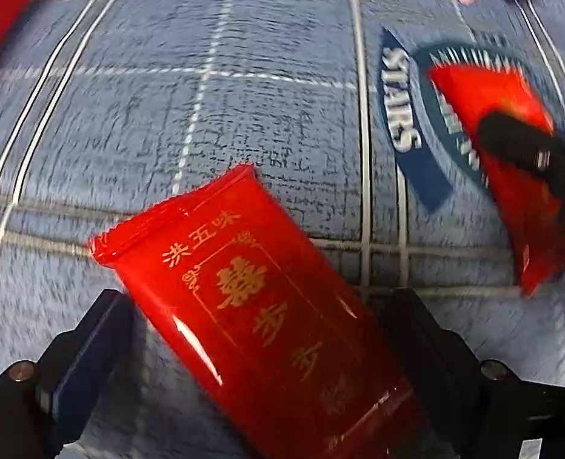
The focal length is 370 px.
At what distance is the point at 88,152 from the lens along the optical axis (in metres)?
0.132

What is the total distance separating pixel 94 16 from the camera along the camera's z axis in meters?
0.161

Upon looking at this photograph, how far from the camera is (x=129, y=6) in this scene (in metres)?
0.165

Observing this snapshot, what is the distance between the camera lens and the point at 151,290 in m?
0.101

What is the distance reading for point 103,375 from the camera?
0.280 feet

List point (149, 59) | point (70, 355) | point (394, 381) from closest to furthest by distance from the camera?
point (70, 355)
point (394, 381)
point (149, 59)

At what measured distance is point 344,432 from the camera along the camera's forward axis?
92 millimetres

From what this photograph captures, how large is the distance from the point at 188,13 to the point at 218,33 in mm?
24

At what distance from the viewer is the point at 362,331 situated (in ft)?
0.341

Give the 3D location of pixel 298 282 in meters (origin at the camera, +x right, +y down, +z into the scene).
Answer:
(0.005, 0.015, 0.107)

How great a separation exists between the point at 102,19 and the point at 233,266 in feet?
0.511

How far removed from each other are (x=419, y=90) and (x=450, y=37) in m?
0.058

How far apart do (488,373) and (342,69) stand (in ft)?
0.447

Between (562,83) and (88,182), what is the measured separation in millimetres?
267

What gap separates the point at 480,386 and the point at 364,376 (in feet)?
0.122

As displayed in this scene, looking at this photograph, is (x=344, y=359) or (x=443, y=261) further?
(x=443, y=261)

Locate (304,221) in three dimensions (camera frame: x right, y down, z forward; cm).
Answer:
(0.8, -0.3, 12.9)

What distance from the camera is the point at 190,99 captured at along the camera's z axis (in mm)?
144

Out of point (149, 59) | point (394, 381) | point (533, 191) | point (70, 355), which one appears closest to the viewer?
point (70, 355)

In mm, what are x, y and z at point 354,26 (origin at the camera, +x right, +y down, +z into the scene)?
(38, -101, 168)

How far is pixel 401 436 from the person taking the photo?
0.313 ft

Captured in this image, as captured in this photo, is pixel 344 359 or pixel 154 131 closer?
pixel 344 359

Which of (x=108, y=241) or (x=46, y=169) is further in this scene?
(x=46, y=169)
